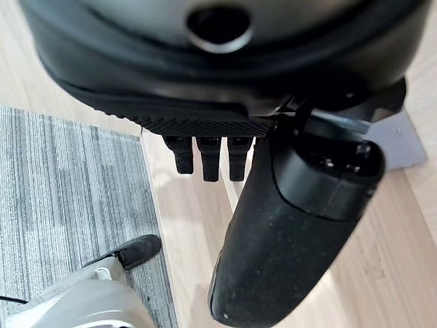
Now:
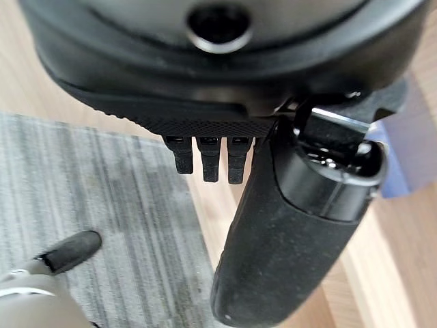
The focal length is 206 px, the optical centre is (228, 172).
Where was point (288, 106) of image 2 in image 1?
on the gripper
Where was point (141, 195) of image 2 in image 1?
[95, 184]
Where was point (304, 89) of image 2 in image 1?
on the gripper
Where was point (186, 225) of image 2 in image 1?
[141, 219]
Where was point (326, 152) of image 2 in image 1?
on the gripper
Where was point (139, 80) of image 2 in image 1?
on the gripper
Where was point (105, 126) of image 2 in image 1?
[65, 112]
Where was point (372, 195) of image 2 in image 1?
on the gripper
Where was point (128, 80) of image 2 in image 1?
on the gripper
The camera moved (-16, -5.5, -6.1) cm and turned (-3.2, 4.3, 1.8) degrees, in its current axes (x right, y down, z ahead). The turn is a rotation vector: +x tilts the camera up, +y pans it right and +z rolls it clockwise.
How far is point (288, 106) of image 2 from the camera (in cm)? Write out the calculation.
Same point in image 1: it moves with the camera, so can't triangulate
Depth ≈ 5.8 cm
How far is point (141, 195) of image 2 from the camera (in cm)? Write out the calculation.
Same point in image 1: (95, 184)
Lens distortion: small
With the camera's turn undone = (95, 184) rotated by (3.2, -4.3, -1.8) degrees = (73, 177)
Disparity in x = 73 - 141 = -68 px
Pixels from centre = 73 - 228 = -155 px
Depth = (focal length * move right - pixels from centre * move ahead) / disparity = (206 * (-16) - (-155) * (-6.1)) / (-68) = (-3296 - 945.5) / (-68) = -4241.5 / (-68) = 62.4 cm
